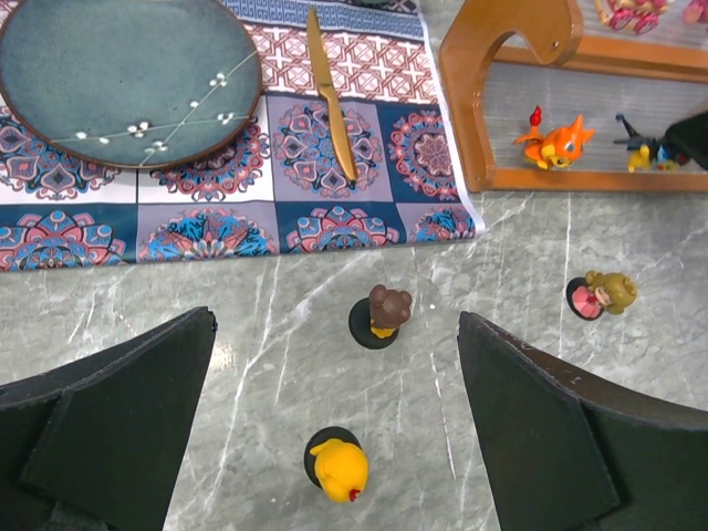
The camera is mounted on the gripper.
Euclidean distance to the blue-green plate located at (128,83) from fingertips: 35.8 cm
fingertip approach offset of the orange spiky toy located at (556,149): 27.3 cm
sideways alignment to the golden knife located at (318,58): left: 3.6 cm
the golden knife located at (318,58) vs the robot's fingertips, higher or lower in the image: higher
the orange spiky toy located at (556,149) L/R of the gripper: right
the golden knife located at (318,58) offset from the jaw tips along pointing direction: 38.0 cm
